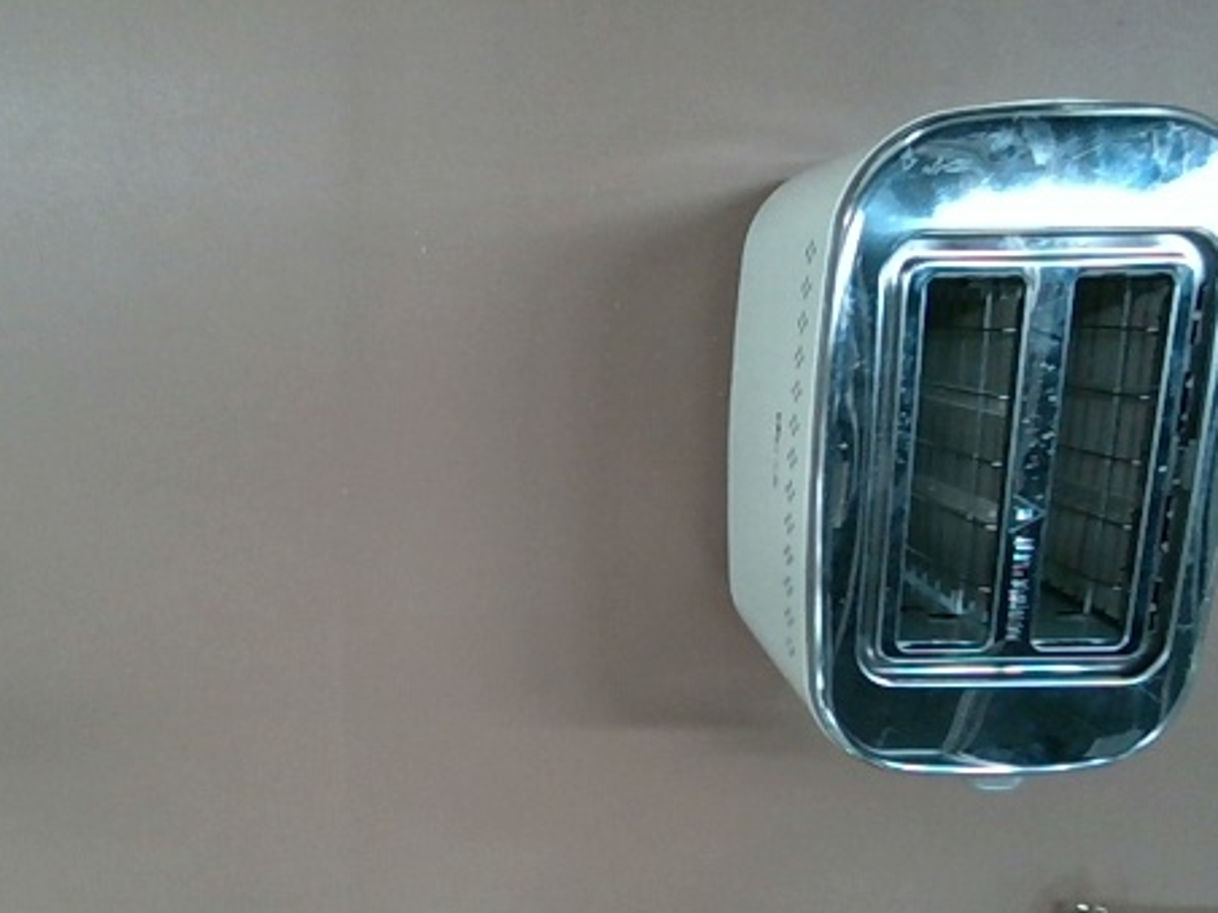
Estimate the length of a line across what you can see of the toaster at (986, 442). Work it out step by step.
Actual size ≈ 24.4 cm
Opposite edges: (961, 770), (1012, 107)
Apparent size = sqrt((1012 - 961)^2 + (770 - 107)^2) = 665 px
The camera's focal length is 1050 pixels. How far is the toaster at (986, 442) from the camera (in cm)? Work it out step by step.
Distance = focal length * actual size / apparent size = 1050 * 24.4 / 665 = 38.5 cm
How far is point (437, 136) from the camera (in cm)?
52.5
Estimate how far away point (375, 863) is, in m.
0.623
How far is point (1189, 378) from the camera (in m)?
0.373
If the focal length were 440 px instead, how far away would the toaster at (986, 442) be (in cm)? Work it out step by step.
Distance = focal length * actual size / apparent size = 440 * 24.4 / 665 = 16.1 cm
